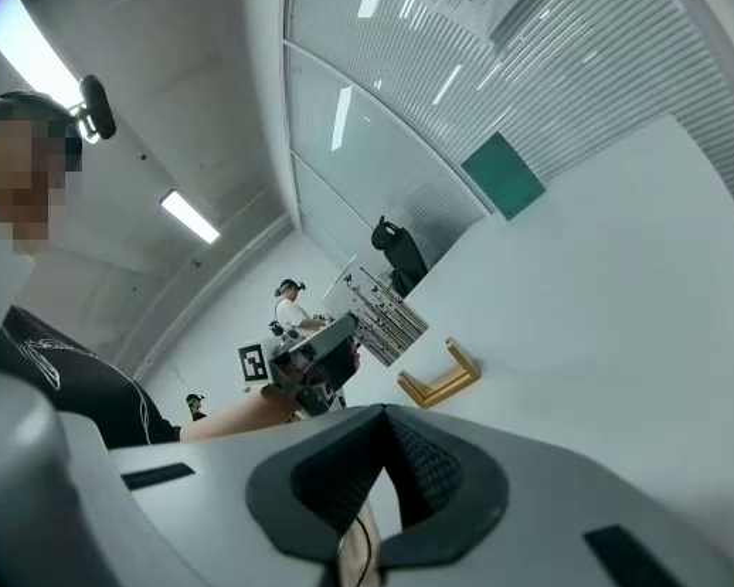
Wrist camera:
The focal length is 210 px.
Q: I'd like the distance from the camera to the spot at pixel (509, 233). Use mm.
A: 558 millimeters.
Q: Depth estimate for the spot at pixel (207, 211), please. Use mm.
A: 3191 millimeters.
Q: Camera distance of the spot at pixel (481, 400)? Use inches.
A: 8.5 inches.
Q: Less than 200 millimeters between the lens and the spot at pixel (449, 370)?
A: No.
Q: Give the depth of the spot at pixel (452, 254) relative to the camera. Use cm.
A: 93.0 centimeters.
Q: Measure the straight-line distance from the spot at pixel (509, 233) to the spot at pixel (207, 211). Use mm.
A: 4329 millimeters.
